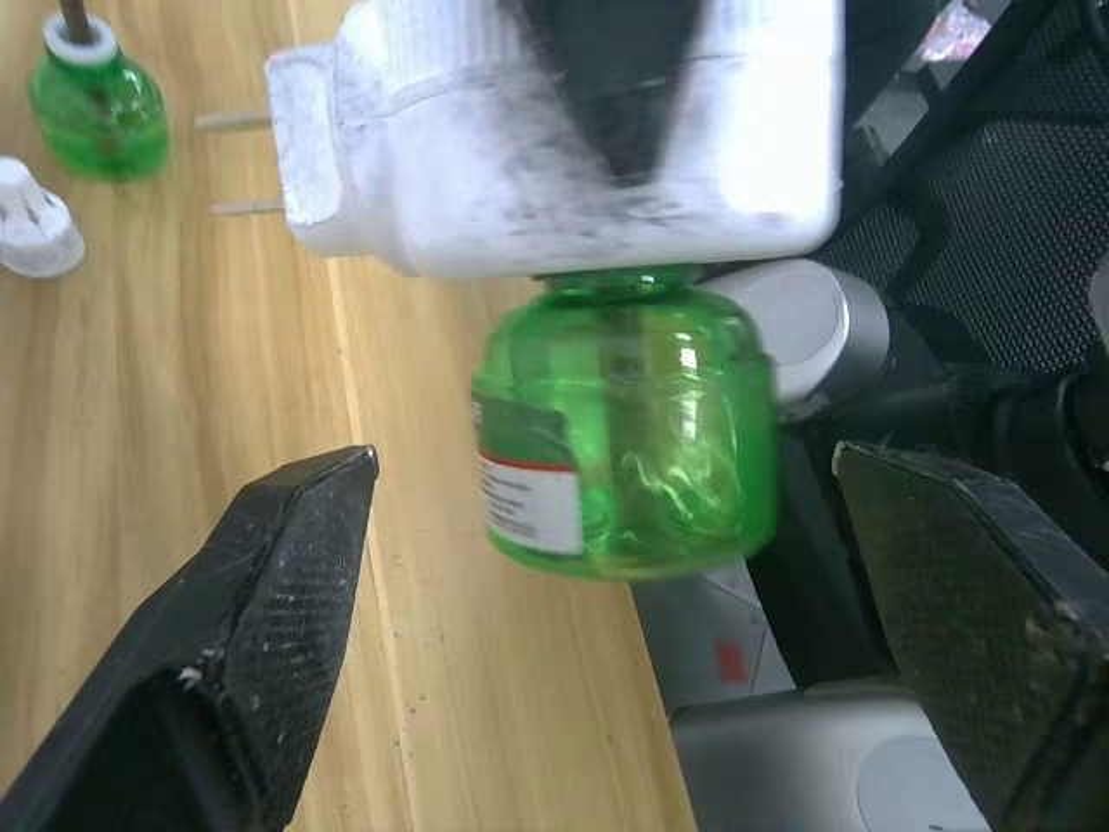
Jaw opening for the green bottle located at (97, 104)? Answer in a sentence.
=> The width of the green bottle located at (97, 104) is 40 millimetres.
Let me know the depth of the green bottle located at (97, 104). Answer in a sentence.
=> The range from the camera to the green bottle located at (97, 104) is 246 millimetres.
